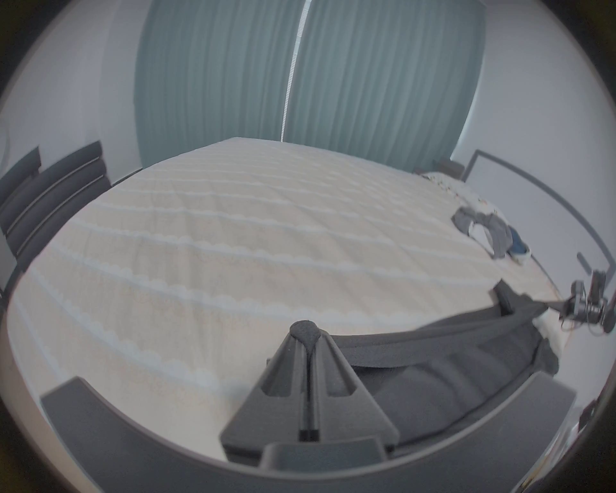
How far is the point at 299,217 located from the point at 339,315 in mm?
186

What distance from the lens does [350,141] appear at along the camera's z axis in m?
1.305

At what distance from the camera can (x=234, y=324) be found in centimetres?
14.1

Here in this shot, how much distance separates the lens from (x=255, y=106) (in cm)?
110.9

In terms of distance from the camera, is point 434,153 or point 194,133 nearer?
point 194,133

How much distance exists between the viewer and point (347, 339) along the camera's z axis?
12.6cm

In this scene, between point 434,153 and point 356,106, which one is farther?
point 434,153

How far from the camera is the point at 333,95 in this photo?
106.1 cm

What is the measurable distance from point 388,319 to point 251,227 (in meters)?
0.230

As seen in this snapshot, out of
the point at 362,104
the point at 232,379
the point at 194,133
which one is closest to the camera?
the point at 232,379

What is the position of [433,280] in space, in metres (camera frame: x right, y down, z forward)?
(0.212, 0.056, 0.234)

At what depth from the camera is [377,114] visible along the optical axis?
114.2 cm

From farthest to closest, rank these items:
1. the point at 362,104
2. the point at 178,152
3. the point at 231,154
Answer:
the point at 178,152
the point at 362,104
the point at 231,154

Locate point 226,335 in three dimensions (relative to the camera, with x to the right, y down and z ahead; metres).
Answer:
(-0.074, 0.081, 0.131)

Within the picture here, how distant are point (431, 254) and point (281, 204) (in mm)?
323

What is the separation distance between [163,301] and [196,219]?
0.496 ft

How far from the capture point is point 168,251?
184 millimetres

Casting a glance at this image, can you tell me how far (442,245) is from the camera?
12.92 inches

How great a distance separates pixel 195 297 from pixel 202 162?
52.0cm

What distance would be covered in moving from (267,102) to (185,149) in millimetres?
959

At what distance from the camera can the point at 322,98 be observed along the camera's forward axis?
42.62 inches

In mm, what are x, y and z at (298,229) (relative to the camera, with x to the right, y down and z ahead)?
(-15, -28, 270)

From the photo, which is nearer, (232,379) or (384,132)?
(232,379)
